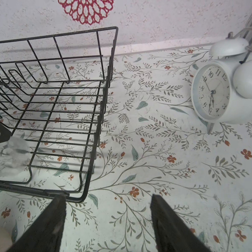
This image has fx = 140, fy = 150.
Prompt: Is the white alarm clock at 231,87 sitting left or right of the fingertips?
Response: Right.

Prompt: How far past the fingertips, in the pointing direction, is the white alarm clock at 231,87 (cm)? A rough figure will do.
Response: 14 centimetres.

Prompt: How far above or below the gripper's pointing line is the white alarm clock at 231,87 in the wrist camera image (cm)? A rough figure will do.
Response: 4 centimetres up.

